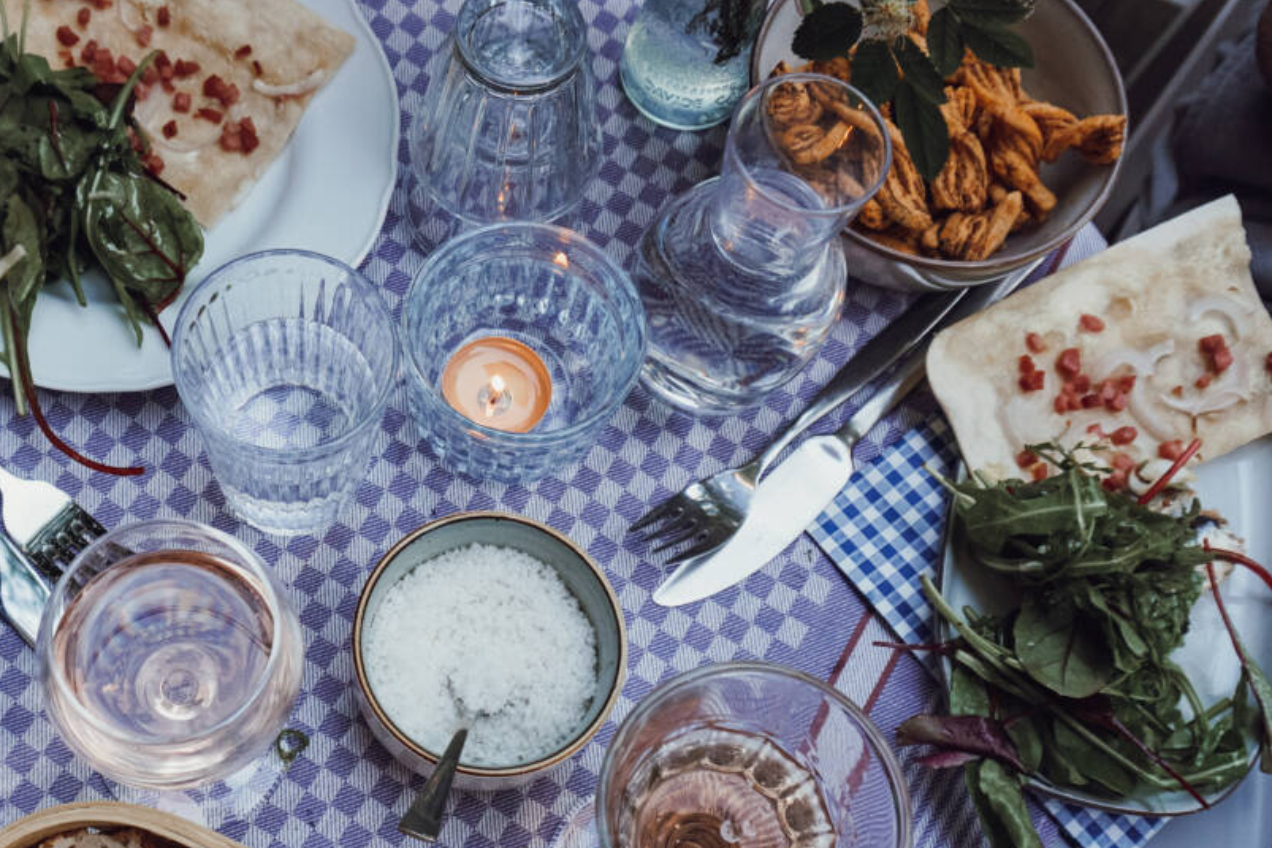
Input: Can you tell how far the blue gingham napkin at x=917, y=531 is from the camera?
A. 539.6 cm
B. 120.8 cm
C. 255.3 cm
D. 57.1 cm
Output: D
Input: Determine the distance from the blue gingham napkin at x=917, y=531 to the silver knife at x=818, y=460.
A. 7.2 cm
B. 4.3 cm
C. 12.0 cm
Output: B
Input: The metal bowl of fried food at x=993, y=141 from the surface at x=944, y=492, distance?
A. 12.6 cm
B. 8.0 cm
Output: A
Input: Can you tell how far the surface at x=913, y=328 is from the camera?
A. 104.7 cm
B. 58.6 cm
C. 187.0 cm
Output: B
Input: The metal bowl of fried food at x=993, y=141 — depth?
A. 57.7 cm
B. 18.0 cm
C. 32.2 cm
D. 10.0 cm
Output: A
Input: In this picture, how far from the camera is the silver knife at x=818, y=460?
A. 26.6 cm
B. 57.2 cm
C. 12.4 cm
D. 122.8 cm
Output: B
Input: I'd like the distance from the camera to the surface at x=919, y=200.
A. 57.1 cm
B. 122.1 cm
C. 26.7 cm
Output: A
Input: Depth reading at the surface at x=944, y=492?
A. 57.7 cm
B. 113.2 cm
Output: A
